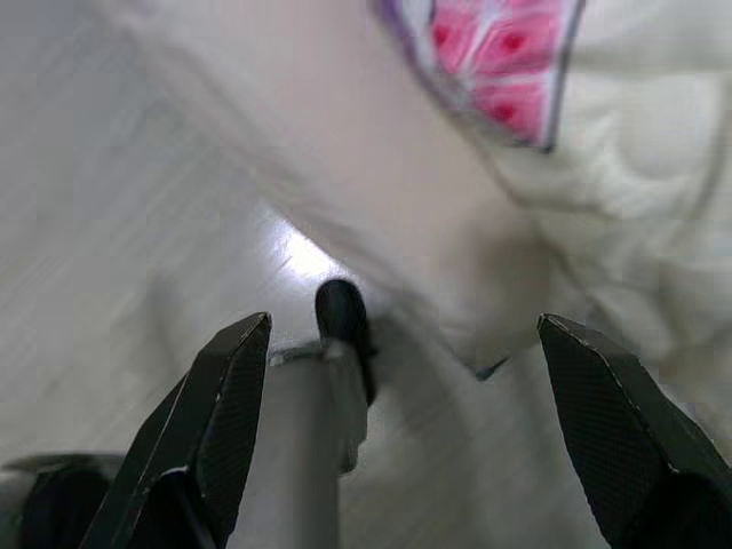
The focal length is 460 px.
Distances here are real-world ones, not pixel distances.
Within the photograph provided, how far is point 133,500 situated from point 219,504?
1.6 centimetres

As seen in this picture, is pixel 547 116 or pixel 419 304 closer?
pixel 547 116

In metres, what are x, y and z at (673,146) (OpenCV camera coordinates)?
(0.109, -0.043, 0.164)

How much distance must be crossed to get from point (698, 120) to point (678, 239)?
0.143 ft

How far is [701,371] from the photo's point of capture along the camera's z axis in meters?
0.197

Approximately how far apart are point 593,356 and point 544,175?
13.5cm

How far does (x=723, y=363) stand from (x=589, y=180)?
8.9 centimetres

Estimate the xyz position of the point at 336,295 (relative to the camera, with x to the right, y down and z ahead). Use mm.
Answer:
(-41, 37, 646)

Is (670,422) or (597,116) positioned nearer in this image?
(670,422)

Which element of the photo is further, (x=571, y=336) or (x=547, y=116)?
(x=547, y=116)

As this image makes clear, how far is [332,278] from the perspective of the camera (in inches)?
26.49

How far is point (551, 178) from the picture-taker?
0.662 feet

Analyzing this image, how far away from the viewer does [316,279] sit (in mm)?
684

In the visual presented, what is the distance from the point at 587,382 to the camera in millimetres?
89

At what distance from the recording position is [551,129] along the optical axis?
0.606 ft

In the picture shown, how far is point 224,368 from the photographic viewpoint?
0.082m

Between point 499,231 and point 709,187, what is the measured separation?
11.6 cm

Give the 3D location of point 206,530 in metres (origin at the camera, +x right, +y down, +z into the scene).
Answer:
(-0.025, 0.040, 0.071)

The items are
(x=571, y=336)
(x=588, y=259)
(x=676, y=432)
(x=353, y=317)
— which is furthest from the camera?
(x=353, y=317)

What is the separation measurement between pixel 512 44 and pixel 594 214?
77 mm

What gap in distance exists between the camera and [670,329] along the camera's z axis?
0.202 meters

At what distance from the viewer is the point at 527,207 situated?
24.9 cm

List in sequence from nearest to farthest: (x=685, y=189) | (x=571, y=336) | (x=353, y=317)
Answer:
(x=571, y=336), (x=685, y=189), (x=353, y=317)
